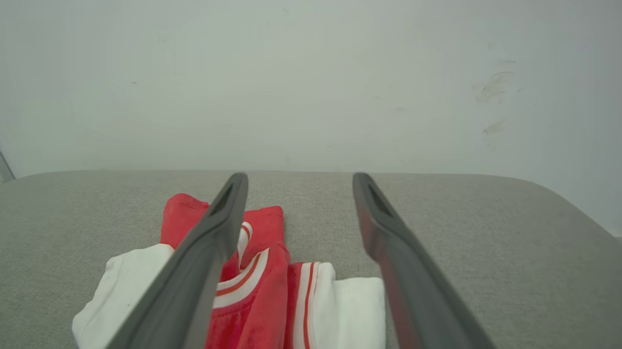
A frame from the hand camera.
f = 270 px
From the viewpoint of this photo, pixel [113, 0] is 55.5 centimetres away.
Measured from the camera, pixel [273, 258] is 23.8 centimetres away.
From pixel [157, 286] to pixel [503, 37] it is 69.3 centimetres.
